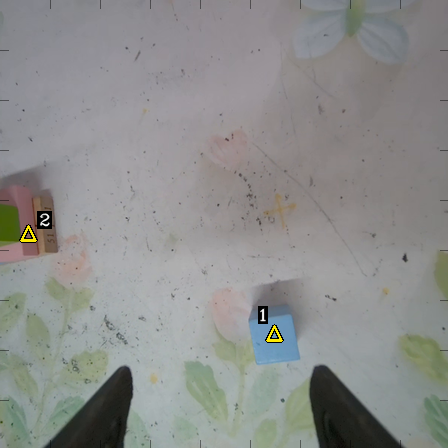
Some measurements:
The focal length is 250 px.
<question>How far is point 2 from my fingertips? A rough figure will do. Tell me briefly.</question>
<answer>Straight-line range from the fingertips to point 2: 22 cm.</answer>
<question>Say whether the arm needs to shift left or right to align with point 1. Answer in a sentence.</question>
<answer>In this image, point 1 sits on the gripper's right.</answer>
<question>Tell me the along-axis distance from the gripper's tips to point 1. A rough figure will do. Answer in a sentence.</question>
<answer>Counting only the direction the gripper points, point 1 is ahead of the jaw tips by 6 cm.</answer>
